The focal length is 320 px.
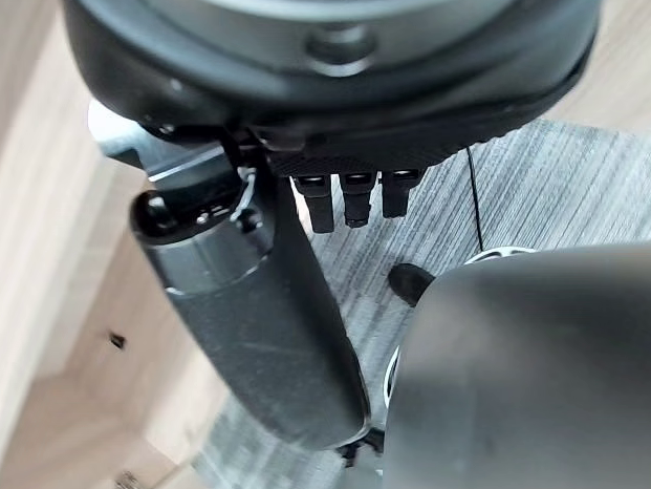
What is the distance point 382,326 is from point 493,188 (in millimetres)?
316

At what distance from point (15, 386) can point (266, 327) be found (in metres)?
0.282

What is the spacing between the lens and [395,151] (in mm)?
67

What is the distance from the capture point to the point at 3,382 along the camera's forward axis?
22.3 cm

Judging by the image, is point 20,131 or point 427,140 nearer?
point 427,140

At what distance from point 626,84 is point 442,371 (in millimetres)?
690

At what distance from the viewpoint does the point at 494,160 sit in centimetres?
56.0

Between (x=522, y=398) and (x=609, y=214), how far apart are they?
2.053ft

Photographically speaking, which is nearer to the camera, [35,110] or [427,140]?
[427,140]

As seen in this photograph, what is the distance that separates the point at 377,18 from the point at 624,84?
69.9cm

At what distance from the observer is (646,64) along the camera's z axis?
1.632 feet

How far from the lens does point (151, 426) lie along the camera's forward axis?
0.608 metres

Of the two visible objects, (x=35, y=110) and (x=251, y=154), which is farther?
(x=35, y=110)

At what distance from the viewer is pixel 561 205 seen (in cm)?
53.0

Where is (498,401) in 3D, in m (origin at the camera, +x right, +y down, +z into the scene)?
(0.032, 0.029, 0.058)

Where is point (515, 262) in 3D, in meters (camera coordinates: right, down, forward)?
(0.045, 0.004, 0.076)

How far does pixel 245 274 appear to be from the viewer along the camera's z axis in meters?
0.067

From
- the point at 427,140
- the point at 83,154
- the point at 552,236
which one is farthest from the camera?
the point at 552,236

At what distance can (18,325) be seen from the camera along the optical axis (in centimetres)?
21.7

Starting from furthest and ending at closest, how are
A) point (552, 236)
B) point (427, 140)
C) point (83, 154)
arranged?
point (552, 236)
point (83, 154)
point (427, 140)

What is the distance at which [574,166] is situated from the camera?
0.527 meters

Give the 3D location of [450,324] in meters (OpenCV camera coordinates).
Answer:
(0.029, 0.019, 0.074)

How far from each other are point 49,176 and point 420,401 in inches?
10.18
